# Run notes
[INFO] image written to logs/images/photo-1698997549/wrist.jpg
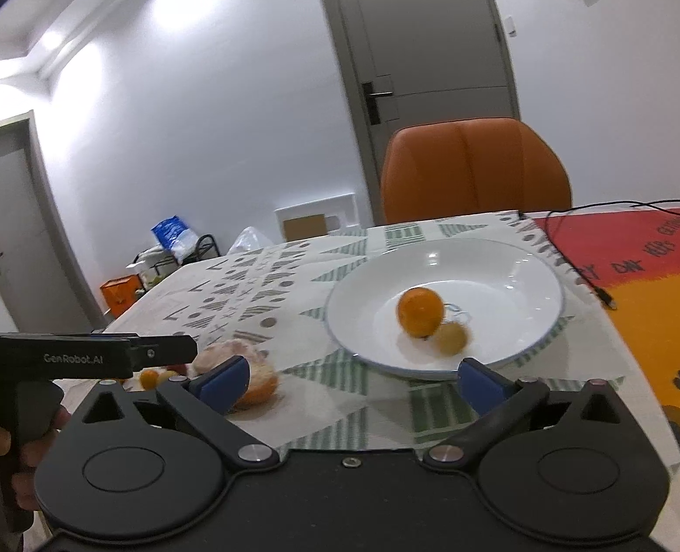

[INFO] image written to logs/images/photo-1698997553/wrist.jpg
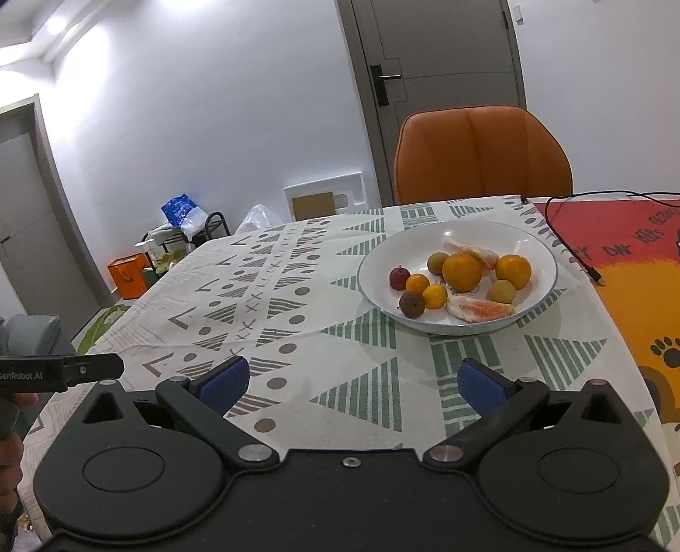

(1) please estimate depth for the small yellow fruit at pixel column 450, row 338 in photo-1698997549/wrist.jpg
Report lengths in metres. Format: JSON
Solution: {"answer_m": 0.253}
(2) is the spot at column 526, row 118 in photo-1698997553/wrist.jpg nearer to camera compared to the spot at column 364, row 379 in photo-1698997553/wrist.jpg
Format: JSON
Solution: {"answer": false}
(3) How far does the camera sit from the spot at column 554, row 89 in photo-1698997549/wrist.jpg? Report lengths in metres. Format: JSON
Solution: {"answer_m": 0.943}
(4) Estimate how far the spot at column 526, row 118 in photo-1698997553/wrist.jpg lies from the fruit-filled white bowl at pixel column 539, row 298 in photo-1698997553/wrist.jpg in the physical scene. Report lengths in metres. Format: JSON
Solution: {"answer_m": 0.711}
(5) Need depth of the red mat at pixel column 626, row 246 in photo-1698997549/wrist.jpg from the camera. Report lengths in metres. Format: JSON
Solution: {"answer_m": 0.314}
